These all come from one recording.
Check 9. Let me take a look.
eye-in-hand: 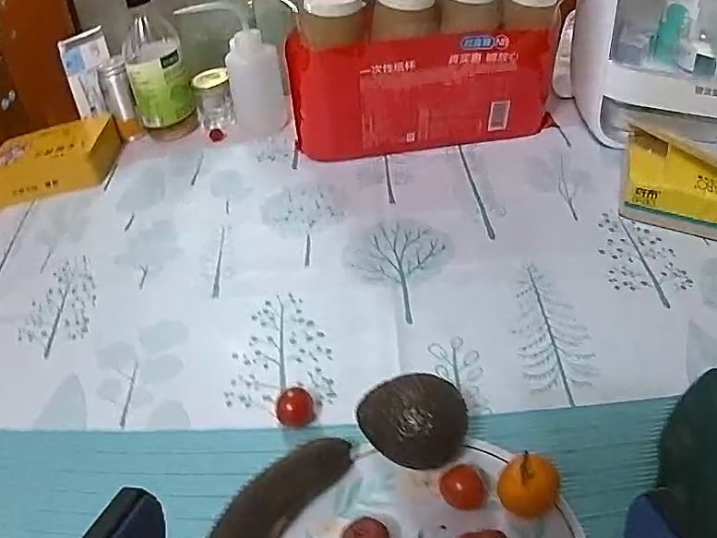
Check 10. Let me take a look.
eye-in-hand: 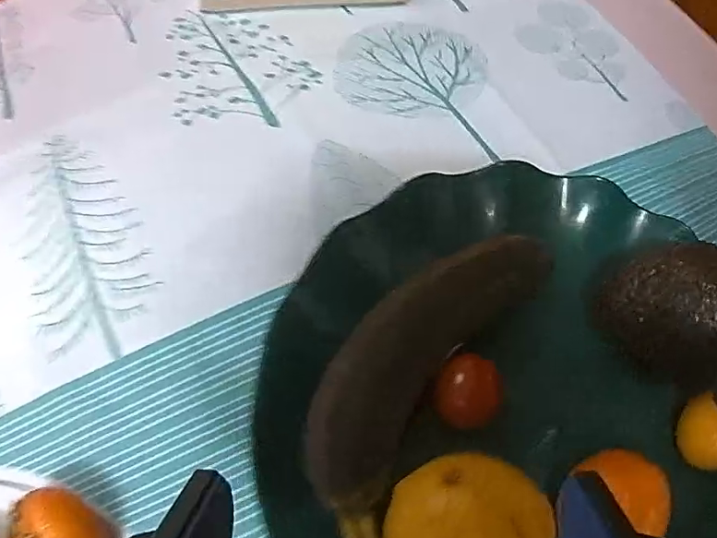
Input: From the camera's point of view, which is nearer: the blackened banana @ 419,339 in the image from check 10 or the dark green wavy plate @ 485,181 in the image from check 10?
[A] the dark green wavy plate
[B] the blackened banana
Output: B
